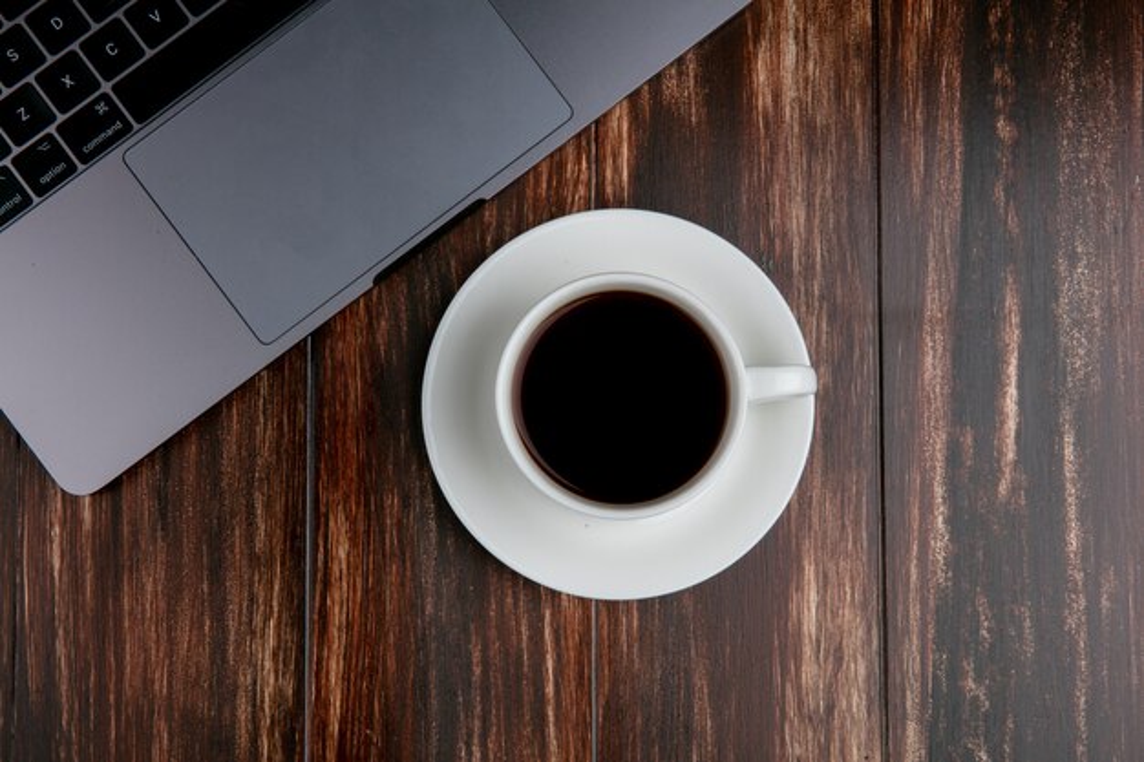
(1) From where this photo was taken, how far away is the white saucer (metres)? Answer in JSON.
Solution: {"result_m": 0.543}
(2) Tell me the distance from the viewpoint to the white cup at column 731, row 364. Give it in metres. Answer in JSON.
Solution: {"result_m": 0.509}
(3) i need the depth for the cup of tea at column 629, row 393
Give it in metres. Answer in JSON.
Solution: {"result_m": 0.546}
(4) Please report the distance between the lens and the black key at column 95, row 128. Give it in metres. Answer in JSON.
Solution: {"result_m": 0.538}
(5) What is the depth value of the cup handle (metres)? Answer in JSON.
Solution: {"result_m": 0.511}
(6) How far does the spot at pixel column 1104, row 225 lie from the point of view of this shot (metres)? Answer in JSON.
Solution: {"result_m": 0.573}
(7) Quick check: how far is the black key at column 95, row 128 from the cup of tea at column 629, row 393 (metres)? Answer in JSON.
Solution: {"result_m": 0.210}
